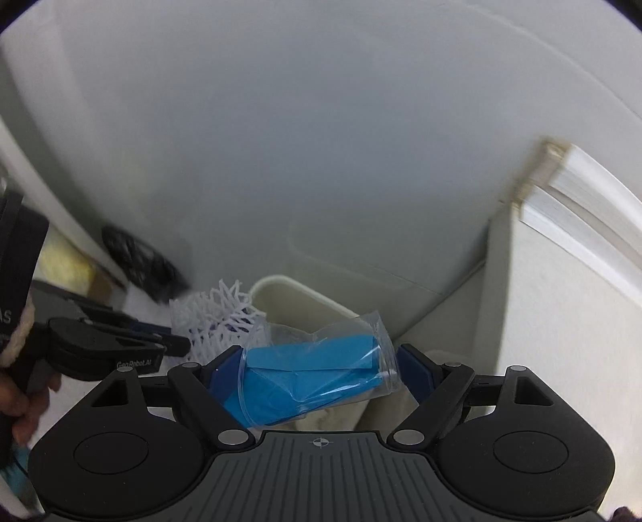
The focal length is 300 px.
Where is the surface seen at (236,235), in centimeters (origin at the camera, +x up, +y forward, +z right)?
(6.0, 41.3, -11.8)

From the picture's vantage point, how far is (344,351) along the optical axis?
132 mm

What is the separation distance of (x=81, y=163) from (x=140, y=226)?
8.06 inches

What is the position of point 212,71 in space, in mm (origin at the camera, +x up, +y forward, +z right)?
(159, 181, -83)

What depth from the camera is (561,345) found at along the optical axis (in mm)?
143

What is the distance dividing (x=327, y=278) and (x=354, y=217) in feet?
0.46

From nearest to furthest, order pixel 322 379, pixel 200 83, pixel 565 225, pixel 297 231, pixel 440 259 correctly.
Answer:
pixel 322 379 < pixel 565 225 < pixel 200 83 < pixel 440 259 < pixel 297 231

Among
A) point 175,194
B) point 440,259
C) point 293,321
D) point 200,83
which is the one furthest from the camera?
point 293,321

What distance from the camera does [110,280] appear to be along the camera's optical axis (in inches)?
29.70

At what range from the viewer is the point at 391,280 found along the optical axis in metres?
0.34

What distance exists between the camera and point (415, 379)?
0.355 ft

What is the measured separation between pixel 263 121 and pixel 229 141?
2.01 inches

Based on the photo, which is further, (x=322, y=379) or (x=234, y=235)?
(x=234, y=235)

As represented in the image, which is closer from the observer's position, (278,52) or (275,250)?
(278,52)

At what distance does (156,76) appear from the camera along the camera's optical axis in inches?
7.80

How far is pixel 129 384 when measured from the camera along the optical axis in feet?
0.23

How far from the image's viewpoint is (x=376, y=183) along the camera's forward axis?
225 mm

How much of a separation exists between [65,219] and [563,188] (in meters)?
0.91

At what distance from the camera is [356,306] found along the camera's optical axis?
1.431 feet

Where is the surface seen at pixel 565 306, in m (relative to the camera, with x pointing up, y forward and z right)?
(-0.019, 0.154, 0.166)

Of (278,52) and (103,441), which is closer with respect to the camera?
(103,441)

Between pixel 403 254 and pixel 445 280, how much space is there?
5.4 cm

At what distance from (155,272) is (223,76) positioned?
66.8cm
